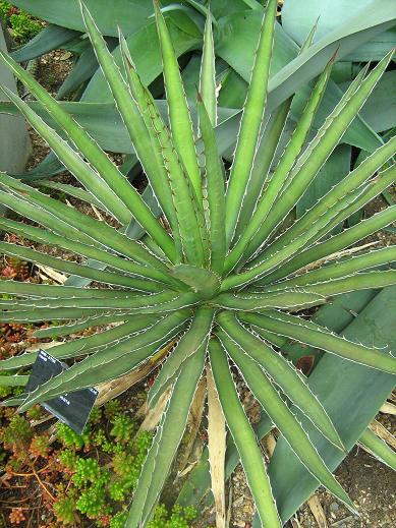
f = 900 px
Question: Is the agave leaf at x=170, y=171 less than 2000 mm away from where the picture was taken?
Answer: Yes

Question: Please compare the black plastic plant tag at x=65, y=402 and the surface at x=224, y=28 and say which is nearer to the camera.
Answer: The black plastic plant tag at x=65, y=402

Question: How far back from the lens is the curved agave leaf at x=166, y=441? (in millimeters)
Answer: 1098 mm

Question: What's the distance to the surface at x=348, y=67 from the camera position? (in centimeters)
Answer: 150.8 cm

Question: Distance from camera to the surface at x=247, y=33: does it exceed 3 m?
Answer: No

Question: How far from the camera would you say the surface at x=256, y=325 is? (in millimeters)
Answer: 1210 mm

